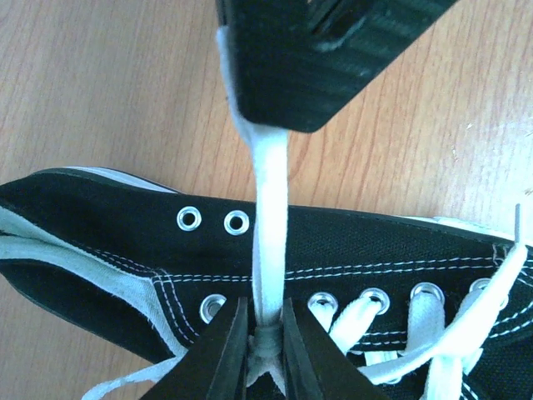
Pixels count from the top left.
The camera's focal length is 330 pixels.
(1) Judging by the camera view, is the metal eyelet located at (189, 217) farther away than 6.9 cm from the gripper's fingertips, straight-line?
Solution: No.
(2) Judging by the photo, is the shoe located at (110, 249) left of the gripper fingertips or right of them?
Solution: Left.
